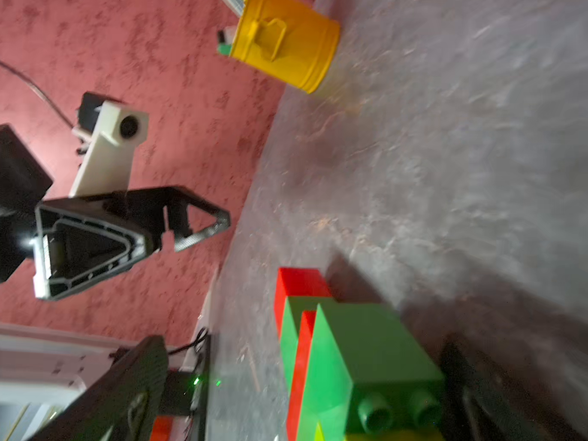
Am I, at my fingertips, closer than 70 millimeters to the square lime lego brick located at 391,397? yes
